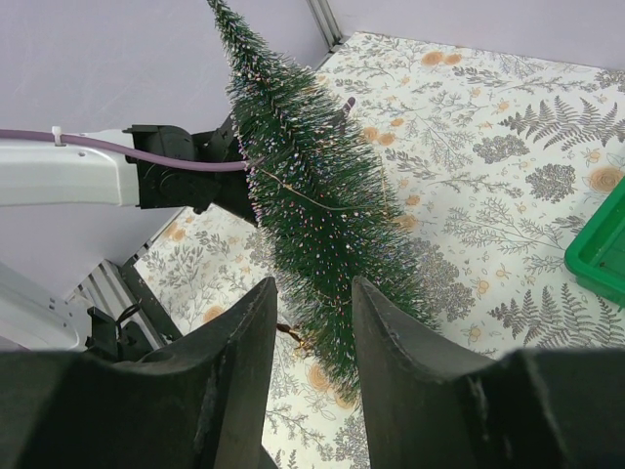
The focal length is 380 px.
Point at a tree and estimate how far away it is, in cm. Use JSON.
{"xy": [326, 209], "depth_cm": 24.7}
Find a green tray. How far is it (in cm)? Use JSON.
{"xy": [596, 254], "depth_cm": 42.0}
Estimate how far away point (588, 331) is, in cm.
39.4
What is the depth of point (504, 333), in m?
0.43
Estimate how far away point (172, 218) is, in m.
0.81
